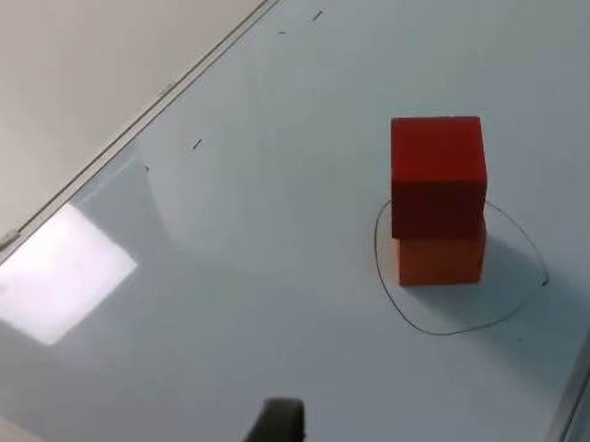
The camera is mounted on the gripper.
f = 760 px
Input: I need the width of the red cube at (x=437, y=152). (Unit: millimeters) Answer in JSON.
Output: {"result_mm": 49}
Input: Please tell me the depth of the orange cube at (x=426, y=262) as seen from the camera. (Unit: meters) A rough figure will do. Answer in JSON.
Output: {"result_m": 0.45}
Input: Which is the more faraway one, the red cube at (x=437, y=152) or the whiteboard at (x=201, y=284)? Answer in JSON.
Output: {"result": "whiteboard"}
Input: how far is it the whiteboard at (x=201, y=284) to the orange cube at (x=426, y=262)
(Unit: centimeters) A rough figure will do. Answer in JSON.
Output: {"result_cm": 15}
